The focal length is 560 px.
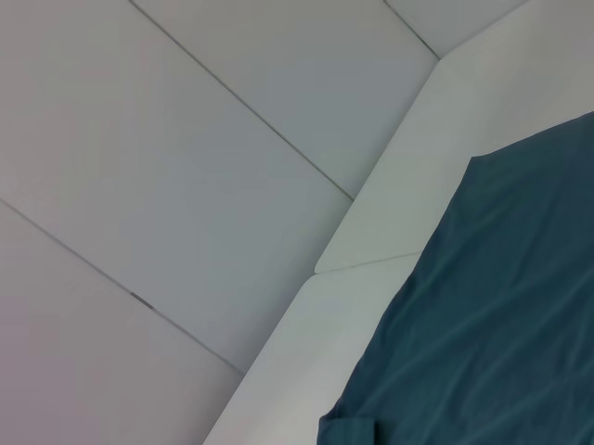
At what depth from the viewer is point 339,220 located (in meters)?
1.096

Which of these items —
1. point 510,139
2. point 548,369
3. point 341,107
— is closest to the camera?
point 548,369

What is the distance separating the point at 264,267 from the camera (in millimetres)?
1026

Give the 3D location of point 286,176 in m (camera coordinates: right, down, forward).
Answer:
(-0.029, -0.092, 1.060)

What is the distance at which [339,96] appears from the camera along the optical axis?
1.127 meters

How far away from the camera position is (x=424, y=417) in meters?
0.498

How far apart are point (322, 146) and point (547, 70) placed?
1.421ft

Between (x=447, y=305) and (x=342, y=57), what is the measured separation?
70.2 cm

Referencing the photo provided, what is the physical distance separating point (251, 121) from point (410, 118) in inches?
13.02

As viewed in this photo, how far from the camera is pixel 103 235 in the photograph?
0.916m

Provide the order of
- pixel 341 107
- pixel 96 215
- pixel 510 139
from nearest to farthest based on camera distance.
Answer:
pixel 510 139 → pixel 96 215 → pixel 341 107

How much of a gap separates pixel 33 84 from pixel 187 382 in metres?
0.540

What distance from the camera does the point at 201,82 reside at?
100.6 cm

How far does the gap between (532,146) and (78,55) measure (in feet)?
2.319

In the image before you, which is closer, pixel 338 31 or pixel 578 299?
pixel 578 299

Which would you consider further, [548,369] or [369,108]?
[369,108]

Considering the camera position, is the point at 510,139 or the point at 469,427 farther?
the point at 510,139

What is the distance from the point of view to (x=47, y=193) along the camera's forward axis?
0.887m

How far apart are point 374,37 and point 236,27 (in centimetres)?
30.6

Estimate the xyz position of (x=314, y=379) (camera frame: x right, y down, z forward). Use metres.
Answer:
(0.016, 0.201, 0.733)

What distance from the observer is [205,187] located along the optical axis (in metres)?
0.994

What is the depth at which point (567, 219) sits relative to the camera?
0.530 m

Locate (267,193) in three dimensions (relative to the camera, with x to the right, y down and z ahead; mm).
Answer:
(-63, -59, 1042)
